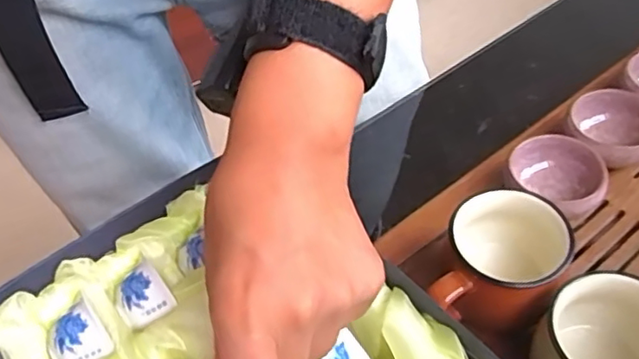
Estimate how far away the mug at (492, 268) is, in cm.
35.4
